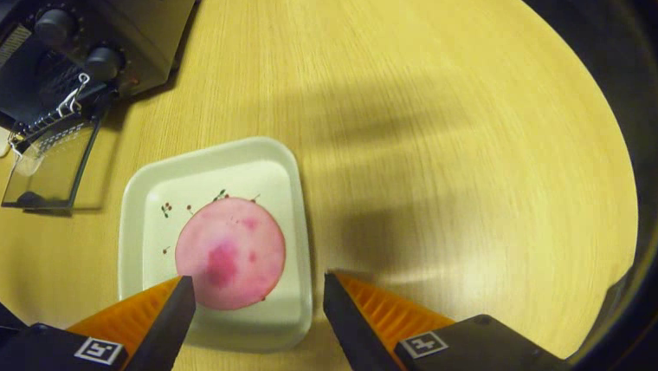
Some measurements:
Say the depth of the black toaster oven @ (99,29). I need it in centimeters. Reply in plain English. Answer: Seen from the camera, the black toaster oven @ (99,29) lies at a depth of 14.0 cm.
What's the z-distance of the surface at (423,74) from the camera? I need it in centimeters. Reply in plain English. Answer: The surface at (423,74) is at a depth of 19.5 cm.
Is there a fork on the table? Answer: No, there's no fork in view.
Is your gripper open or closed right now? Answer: Your gripper is open, with a gap between its fingers.
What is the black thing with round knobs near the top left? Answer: It looks like a toaster oven.
